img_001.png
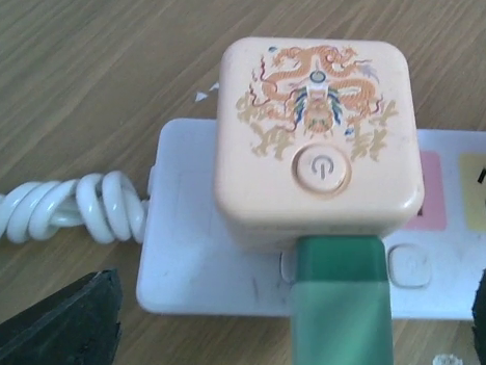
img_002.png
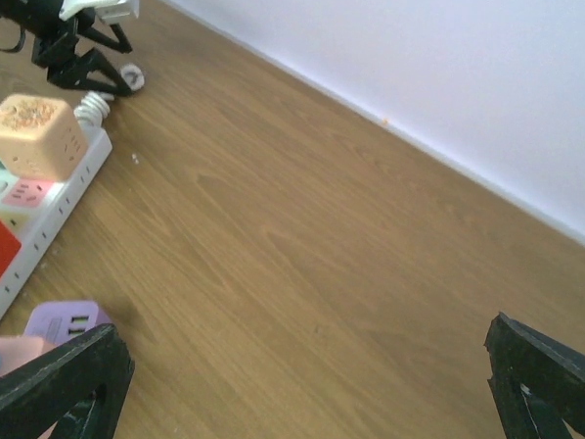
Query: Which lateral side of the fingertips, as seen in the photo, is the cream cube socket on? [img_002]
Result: Left.
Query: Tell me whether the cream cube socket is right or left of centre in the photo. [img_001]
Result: Right.
